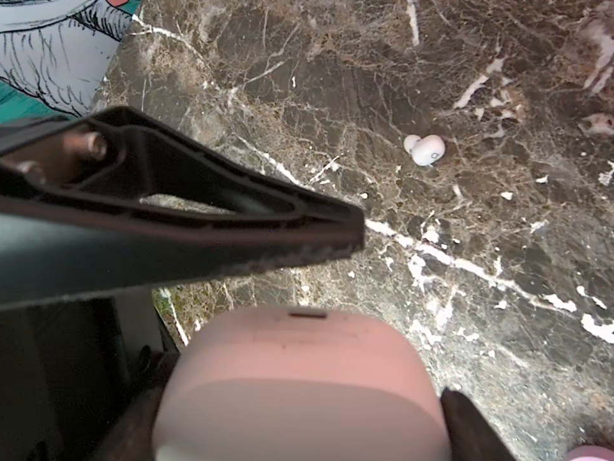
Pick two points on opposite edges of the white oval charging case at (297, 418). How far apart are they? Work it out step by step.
Actual size ≈ 5.5 cm
Edges: (158, 411), (447, 426)
Apparent size = √((447 - 158)² + (426 - 411)²) = 289 px
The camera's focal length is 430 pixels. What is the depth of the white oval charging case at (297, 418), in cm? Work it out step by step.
Depth = focal length × actual size / apparent size = 430 × 5.5 / 289 = 8.2 cm
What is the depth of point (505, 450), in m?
0.073
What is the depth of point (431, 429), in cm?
8.1
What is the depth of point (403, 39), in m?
0.316
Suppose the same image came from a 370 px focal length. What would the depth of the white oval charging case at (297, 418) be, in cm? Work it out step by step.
Depth = focal length × actual size / apparent size = 370 × 5.5 / 289 = 7.0 cm
